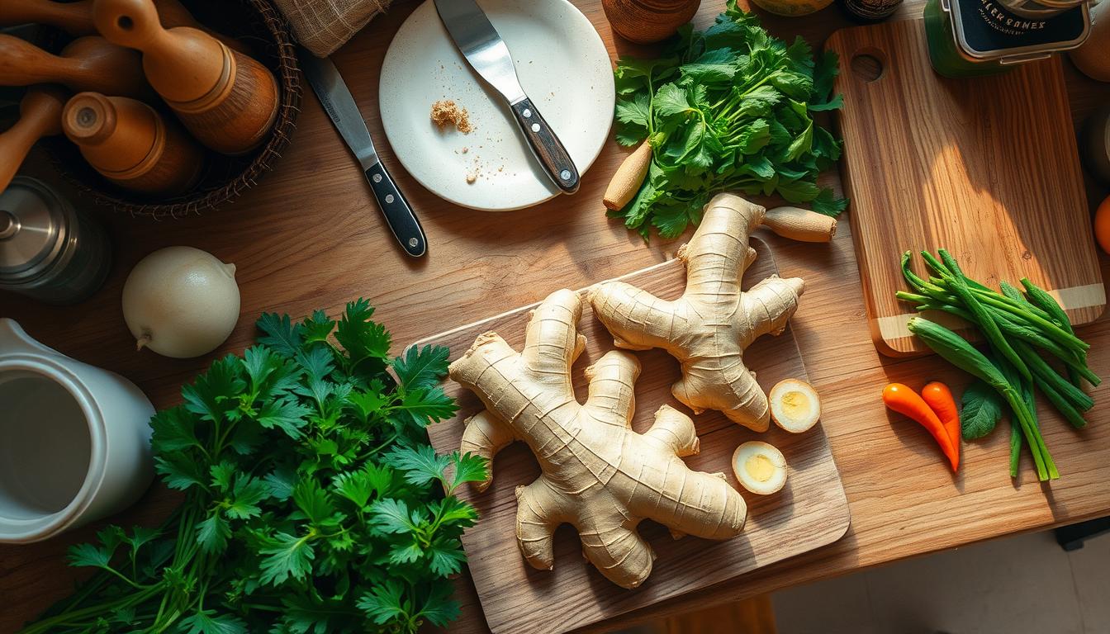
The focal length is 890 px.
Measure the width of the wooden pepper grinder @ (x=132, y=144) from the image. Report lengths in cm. 5.9 centimetres
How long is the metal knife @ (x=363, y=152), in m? 0.203 metres
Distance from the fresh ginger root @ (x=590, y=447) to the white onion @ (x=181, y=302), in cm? 33.3 centimetres
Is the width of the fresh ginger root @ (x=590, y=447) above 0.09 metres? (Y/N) Y
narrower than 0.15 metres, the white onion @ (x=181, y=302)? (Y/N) Y
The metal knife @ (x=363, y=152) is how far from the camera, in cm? 76.7 centimetres
